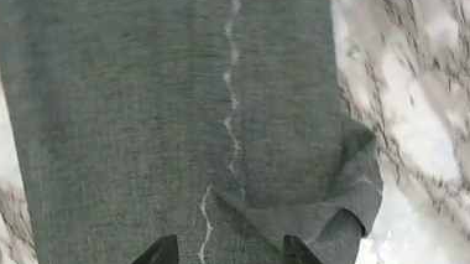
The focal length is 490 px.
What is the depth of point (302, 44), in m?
0.240
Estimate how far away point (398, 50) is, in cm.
24.6
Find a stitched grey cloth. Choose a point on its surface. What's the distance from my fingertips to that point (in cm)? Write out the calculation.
Where the fingertips would meet: at (229, 247), depth ≈ 14.9 cm
Stitched grey cloth: at (160, 10), depth ≈ 23.9 cm
Forward = object depth - fingertip depth = 23.9 - 14.9 = 9.0 cm
Right of the fingertips ≈ -3.8 cm
Down from the fingertips ≈ -10.5 cm
Total distance = √(forward² + right² + down²) = √(9.0² + (-3.8)² + (-10.5)²) = 14.3 cm
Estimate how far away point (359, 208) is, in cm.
22.4
